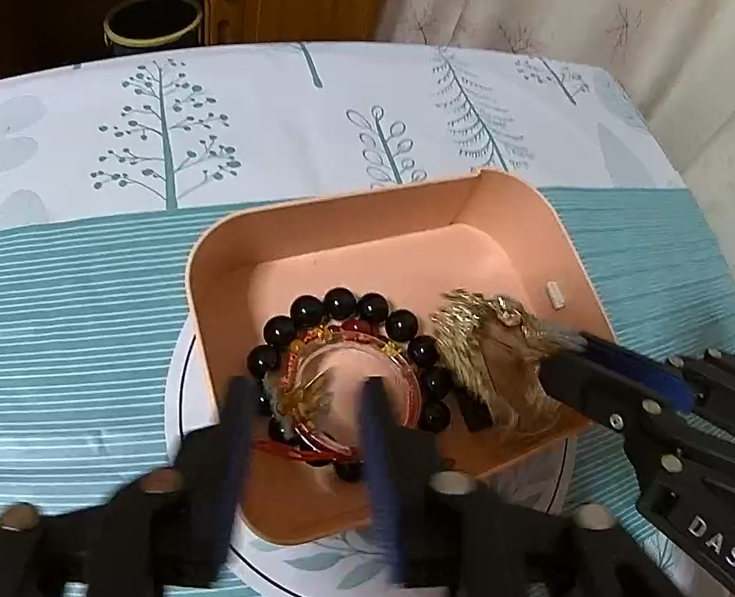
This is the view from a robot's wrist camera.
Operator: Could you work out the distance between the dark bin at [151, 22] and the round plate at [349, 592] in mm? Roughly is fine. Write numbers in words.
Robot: one thousand one hundred eighty-five millimetres
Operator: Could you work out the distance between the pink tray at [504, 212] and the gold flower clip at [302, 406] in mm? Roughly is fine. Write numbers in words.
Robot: one hundred forty-four millimetres
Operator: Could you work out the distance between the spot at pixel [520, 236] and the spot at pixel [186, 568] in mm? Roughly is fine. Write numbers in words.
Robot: two hundred twenty-five millimetres
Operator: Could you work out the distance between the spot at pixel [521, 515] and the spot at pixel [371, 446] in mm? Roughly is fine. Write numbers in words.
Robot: thirty-four millimetres
